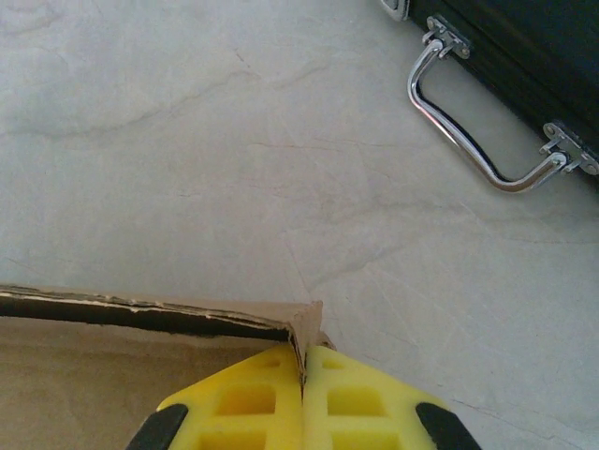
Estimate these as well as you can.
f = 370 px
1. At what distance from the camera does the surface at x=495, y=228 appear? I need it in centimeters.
Close to 21.7 centimetres.
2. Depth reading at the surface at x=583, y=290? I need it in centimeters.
It's roughly 20.0 centimetres from the lens.
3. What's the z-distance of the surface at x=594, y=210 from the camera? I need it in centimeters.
The surface at x=594, y=210 sits about 20.7 centimetres away.
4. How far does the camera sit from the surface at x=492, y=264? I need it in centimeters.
Close to 21.3 centimetres.
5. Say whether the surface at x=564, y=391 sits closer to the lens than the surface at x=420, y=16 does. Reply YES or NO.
YES.
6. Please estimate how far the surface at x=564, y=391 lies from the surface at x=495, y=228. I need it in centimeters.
That's roughly 9.2 centimetres.
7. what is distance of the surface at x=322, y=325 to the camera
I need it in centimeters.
22.5 centimetres from the camera.
